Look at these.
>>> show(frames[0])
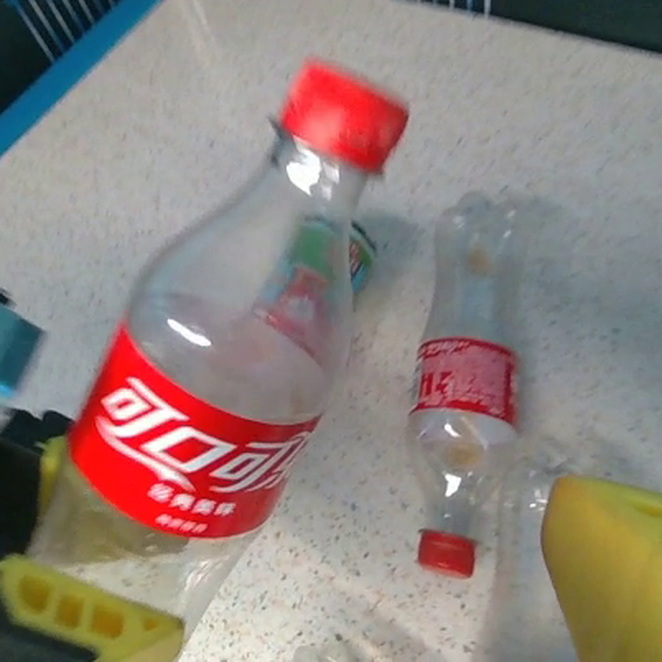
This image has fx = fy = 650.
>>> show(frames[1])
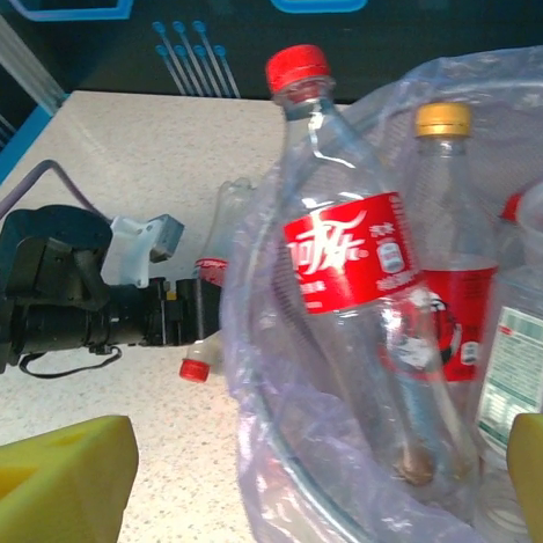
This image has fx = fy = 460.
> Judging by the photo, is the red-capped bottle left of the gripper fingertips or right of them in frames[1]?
right
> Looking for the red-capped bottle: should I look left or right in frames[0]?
left
